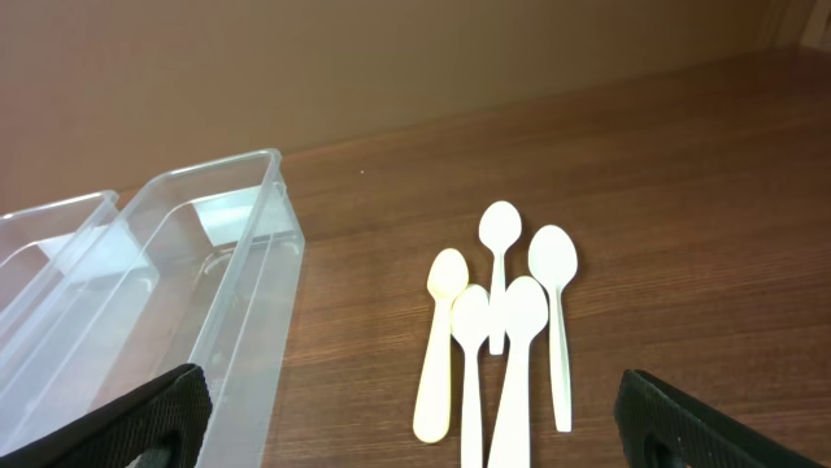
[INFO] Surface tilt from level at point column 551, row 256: 12°
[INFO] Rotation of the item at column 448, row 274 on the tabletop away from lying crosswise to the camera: 78°
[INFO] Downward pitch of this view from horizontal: 37°
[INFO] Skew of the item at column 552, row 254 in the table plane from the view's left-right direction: 85°
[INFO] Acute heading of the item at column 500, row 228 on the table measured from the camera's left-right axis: 73°
